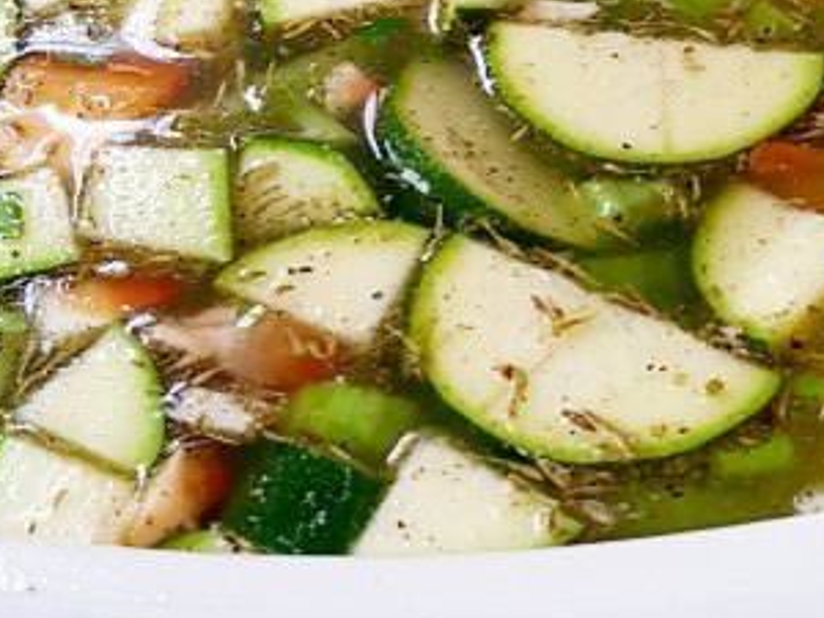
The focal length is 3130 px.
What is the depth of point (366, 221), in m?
0.414
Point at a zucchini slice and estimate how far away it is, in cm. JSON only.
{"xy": [572, 363], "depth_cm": 38.8}
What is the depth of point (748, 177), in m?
0.418
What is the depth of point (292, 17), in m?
0.447
